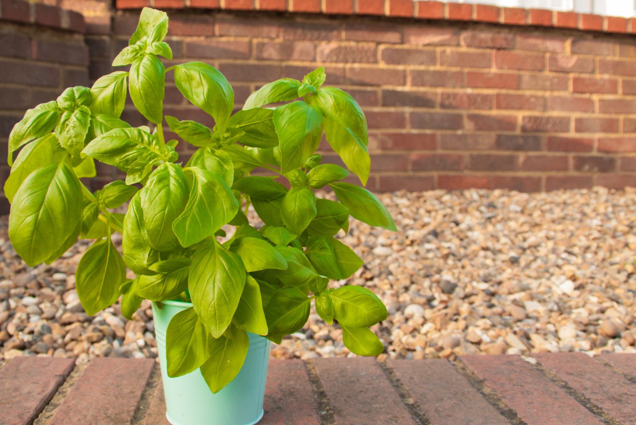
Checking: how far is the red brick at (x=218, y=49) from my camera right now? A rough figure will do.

Roughly 300 cm from the viewpoint.

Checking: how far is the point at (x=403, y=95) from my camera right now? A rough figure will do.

Roughly 315 cm from the viewpoint.

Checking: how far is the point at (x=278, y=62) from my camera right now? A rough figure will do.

Roughly 305 cm from the viewpoint.

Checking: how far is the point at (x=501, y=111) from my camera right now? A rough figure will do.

Roughly 327 cm from the viewpoint.

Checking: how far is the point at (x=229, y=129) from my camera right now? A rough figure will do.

Roughly 137 cm from the viewpoint.

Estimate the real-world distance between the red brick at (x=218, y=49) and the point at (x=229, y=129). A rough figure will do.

My estimate is 170 cm.

